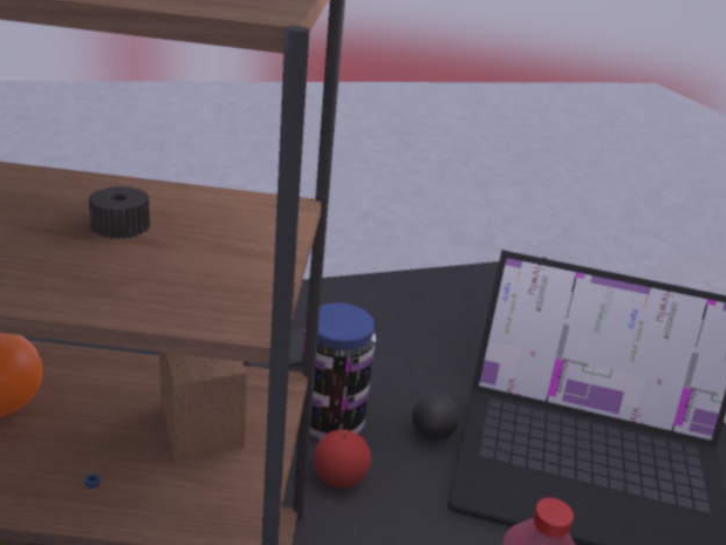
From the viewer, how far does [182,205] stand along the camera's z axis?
1.869 ft

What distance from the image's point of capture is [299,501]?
769mm

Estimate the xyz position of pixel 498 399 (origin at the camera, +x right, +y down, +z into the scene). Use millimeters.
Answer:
(178, 166, 973)

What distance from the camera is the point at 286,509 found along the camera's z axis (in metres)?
0.780

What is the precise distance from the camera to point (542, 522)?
23.70 inches

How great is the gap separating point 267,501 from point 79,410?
22.9cm

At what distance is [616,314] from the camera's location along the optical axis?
36.55 inches

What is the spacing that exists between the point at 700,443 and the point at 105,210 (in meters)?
0.782

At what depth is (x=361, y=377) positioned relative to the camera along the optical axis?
0.849 meters

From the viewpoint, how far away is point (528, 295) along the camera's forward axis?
0.947m

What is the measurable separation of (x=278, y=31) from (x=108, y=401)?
1.348 feet

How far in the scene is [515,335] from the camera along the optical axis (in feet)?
3.146

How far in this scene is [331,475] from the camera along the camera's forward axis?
0.799m

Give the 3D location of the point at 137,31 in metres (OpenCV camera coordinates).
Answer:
(-0.103, -0.110, 0.340)

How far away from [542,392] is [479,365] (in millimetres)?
88

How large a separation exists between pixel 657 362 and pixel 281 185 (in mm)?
711

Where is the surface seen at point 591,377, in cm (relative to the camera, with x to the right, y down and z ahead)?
(29.4, 13.5, 94.8)
